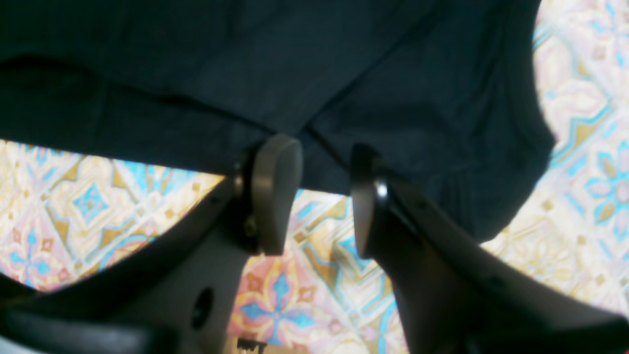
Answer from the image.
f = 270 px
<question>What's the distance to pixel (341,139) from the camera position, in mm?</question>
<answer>218 millimetres.</answer>
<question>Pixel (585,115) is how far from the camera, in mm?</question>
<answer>198 millimetres.</answer>
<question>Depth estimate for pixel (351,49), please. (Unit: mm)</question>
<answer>222 millimetres.</answer>
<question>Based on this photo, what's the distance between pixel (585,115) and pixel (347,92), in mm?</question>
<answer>178 millimetres.</answer>
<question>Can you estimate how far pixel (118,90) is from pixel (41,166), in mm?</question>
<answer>103 millimetres.</answer>
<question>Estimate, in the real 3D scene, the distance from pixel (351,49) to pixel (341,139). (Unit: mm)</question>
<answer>76 millimetres.</answer>
